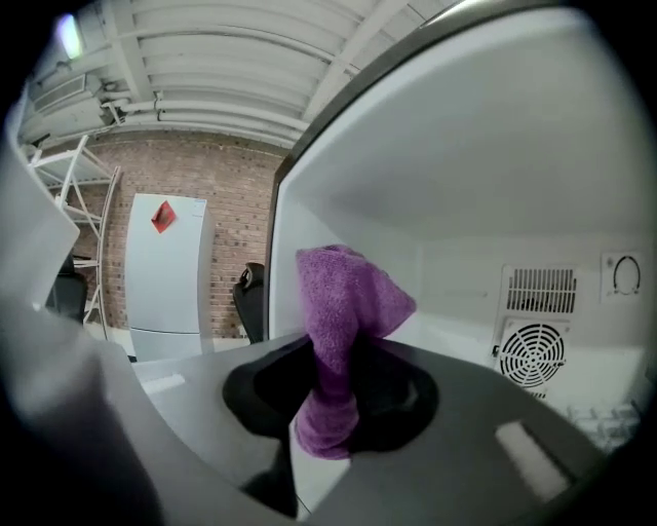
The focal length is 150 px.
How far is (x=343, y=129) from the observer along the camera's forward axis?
50 mm

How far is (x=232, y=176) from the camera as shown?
48.80 inches

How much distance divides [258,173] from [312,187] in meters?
1.69

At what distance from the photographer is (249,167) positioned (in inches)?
51.79

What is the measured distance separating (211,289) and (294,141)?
166.8cm

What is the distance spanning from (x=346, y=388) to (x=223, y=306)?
1584 mm

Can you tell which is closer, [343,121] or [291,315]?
[343,121]

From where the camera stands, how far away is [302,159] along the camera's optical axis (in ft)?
0.26

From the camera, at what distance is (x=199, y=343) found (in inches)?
27.96

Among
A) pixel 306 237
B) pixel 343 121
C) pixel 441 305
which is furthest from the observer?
pixel 441 305

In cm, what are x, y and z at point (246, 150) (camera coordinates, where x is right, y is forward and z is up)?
(-89.1, 128.0, 113.6)

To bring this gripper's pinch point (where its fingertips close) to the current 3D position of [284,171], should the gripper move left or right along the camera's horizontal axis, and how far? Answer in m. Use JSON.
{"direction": "left", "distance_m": 0.028}

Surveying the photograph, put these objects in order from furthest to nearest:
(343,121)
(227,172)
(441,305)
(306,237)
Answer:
(227,172) > (441,305) > (306,237) > (343,121)

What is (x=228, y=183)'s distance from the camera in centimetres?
122.9

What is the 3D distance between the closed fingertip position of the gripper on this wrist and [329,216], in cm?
8.9

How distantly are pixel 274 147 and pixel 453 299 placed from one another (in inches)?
77.20

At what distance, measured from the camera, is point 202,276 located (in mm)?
881

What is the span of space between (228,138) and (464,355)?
2.12 m

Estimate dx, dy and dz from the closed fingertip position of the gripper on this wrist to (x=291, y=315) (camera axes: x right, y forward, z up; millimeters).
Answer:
(-25, 3, 11)

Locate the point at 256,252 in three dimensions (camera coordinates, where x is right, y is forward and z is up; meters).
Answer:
(-0.737, 1.389, 0.079)

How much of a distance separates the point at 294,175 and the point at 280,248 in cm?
4.9

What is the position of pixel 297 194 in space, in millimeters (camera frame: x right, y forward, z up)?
(-25, 101, 46)

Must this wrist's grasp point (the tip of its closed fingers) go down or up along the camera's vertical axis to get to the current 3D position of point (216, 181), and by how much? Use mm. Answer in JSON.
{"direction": "up", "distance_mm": 803}

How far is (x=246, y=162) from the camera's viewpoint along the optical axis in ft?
4.25

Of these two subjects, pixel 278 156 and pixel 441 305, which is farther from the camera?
pixel 278 156

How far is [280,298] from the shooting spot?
4.20 inches

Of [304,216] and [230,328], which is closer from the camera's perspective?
[304,216]
